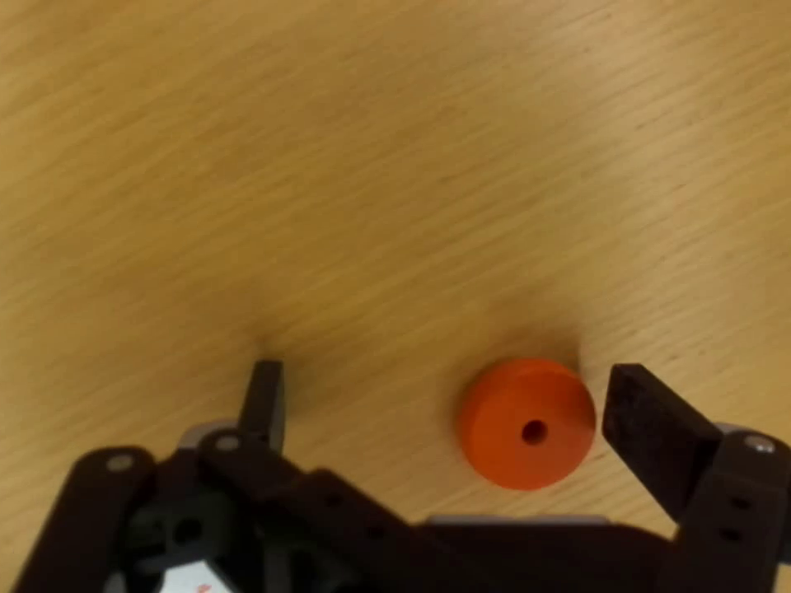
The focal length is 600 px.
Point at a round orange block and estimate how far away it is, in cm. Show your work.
Position in the image: (530, 417)
Opposite edges: (457, 424), (595, 424)
Size in the image = 595 - 457 = 138 px
Actual size ≈ 3.7 cm
Depth = focal length × actual size / size in the image = 600 × 3.7 / 138 = 16.1 cm
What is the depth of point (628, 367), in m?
0.15
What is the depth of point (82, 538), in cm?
8.9
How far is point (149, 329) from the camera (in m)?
0.16
